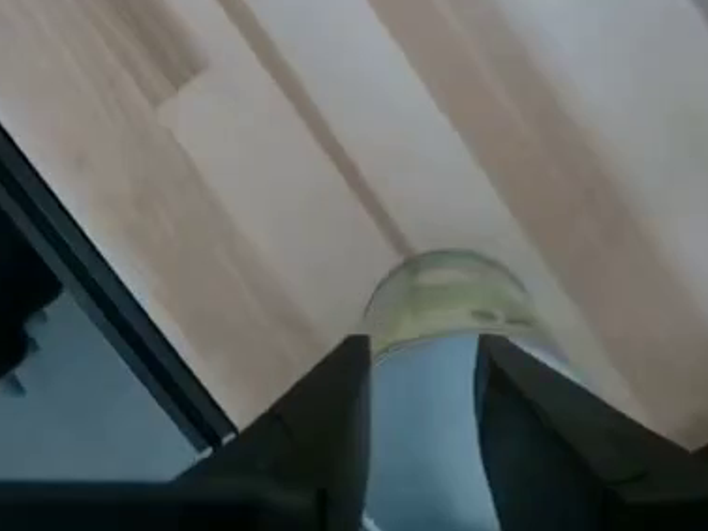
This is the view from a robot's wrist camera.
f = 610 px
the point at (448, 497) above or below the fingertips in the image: below
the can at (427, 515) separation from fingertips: 5 cm
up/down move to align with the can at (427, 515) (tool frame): 5 cm down
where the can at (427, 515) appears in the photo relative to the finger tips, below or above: below
